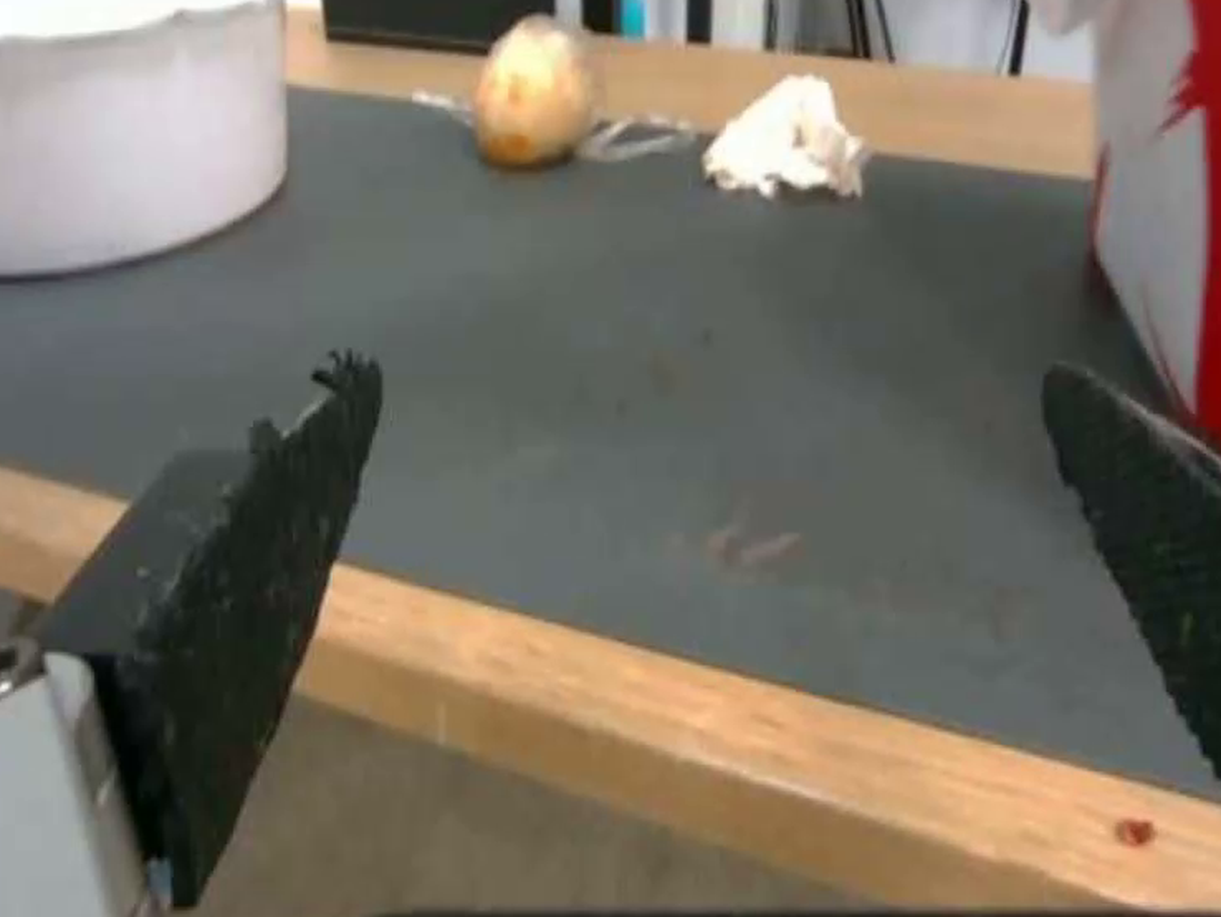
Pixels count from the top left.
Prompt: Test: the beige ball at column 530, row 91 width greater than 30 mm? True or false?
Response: true

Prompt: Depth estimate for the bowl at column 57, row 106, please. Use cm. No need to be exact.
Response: I'd estimate 36 cm.

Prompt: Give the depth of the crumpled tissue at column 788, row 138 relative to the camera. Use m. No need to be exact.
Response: Somewhere near 0.52 m.

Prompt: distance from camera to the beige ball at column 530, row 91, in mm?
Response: 507 mm, roughly.

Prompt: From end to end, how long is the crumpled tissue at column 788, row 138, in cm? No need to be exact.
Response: Somewhere around 9 cm.

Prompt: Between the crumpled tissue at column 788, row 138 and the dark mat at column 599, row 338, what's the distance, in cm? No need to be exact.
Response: Estimated: 22 cm.

